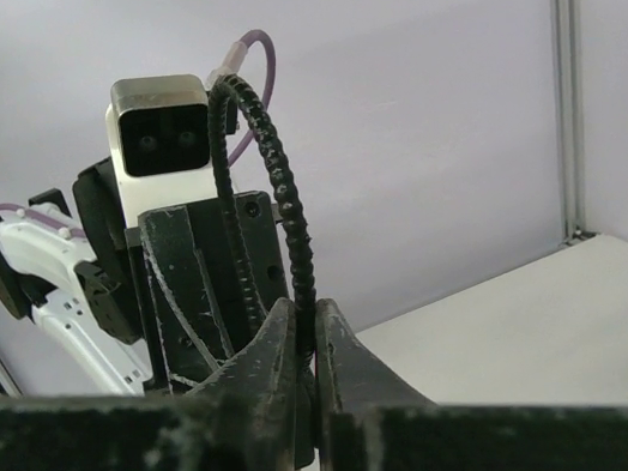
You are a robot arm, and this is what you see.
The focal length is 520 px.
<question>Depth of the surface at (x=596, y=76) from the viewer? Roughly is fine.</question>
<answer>85 cm</answer>
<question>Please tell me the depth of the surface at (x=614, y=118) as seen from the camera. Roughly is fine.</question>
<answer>85 cm</answer>
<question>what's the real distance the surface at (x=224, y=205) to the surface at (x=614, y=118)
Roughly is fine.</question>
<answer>84 cm</answer>
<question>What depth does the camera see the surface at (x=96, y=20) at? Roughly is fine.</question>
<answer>66 cm</answer>
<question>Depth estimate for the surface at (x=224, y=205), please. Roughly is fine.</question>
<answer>23 cm</answer>
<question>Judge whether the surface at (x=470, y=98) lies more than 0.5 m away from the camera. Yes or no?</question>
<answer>yes</answer>
